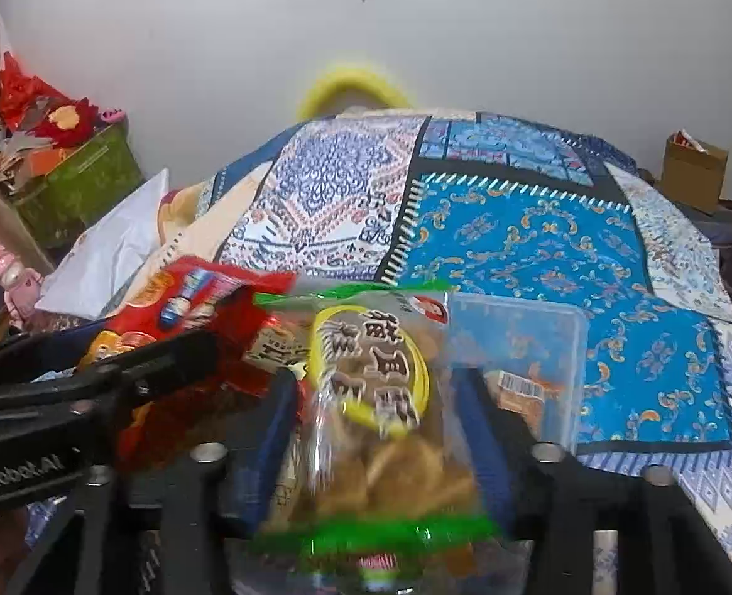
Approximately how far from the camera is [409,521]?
9.1cm

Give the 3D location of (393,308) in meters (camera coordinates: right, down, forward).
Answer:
(0.009, 0.004, 0.130)

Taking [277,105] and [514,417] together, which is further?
[277,105]

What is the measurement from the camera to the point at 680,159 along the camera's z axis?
0.749 metres

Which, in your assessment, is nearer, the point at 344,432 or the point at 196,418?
the point at 344,432

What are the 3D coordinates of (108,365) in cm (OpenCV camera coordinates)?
(-7.8, 2.1, 9.7)

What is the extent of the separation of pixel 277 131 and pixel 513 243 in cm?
116.6

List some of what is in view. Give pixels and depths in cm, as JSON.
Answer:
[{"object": "green storage box", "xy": [78, 181], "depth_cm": 110.6}, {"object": "cardboard box", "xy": [694, 169], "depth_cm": 73.0}, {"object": "red packet", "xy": [185, 301], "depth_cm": 15.9}]

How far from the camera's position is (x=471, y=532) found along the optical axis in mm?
89

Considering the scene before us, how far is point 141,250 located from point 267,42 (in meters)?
0.786

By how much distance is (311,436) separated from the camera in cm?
9.7

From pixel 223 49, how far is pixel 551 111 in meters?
1.084

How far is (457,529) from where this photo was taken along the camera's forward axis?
0.090 m

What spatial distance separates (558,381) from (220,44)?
1363 mm

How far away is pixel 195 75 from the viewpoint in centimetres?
111.9

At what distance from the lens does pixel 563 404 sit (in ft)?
0.423

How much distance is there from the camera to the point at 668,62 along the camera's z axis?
0.754 meters

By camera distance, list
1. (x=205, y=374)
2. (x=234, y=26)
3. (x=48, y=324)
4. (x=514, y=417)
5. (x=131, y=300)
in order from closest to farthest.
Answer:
(x=514, y=417) → (x=205, y=374) → (x=131, y=300) → (x=48, y=324) → (x=234, y=26)
